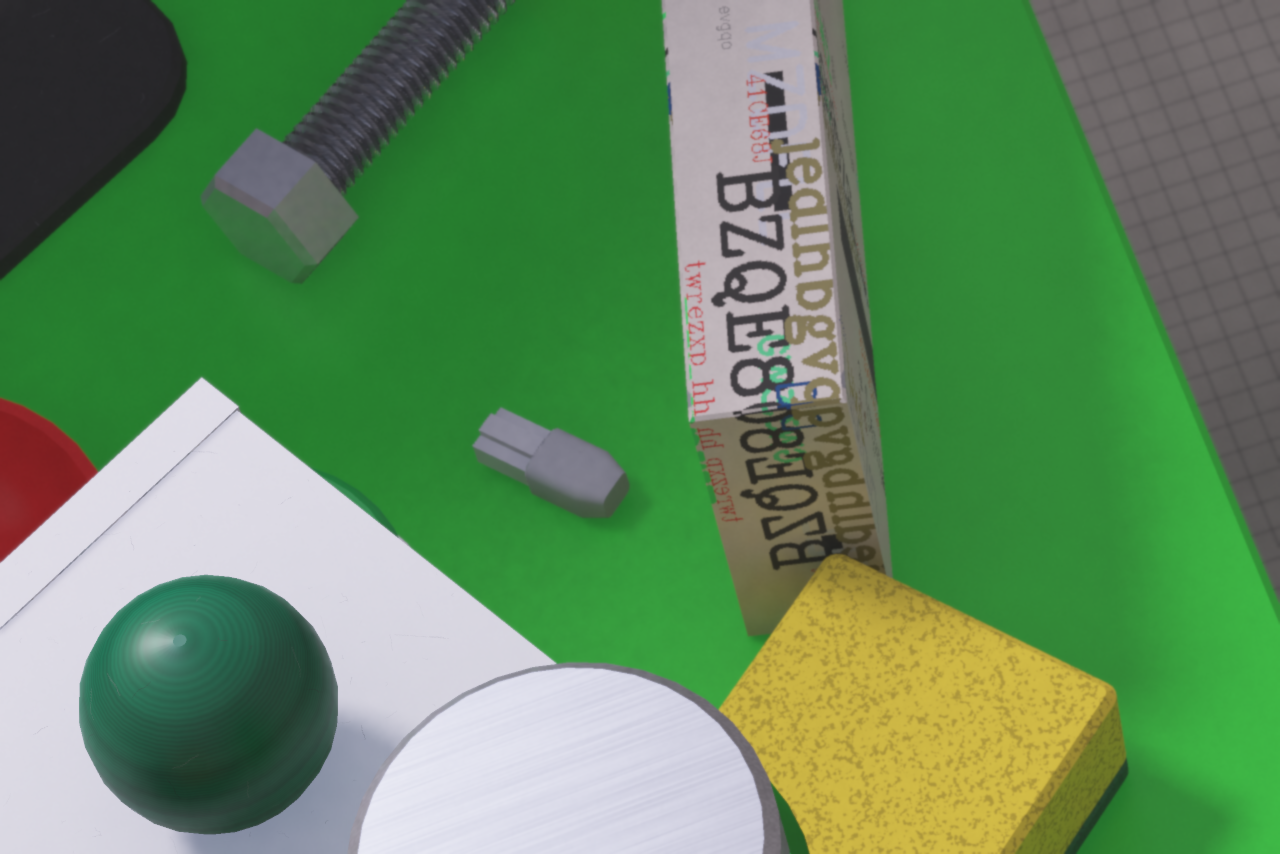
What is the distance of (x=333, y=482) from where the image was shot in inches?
43.54

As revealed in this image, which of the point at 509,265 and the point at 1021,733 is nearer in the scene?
the point at 1021,733

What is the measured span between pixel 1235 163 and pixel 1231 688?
3.299 feet

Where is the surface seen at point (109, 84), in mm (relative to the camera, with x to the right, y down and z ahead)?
(-126, -81, 1300)

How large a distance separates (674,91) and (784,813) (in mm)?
457

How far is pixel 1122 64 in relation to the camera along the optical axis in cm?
219.9

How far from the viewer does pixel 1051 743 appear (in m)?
1.138

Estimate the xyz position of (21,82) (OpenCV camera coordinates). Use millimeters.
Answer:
(-148, -82, 1304)

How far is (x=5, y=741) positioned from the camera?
2.836ft

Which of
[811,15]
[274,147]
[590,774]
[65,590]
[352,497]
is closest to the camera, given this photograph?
[590,774]

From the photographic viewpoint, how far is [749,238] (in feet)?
3.771

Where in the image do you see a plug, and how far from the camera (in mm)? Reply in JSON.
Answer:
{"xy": [553, 465], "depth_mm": 1221}

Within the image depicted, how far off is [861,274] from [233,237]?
0.495 feet

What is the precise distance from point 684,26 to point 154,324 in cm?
16.6

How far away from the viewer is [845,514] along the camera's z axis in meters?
1.162

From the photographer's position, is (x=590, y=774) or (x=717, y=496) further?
(x=717, y=496)

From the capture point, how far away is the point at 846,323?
115.5 centimetres

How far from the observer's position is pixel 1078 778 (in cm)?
114.3
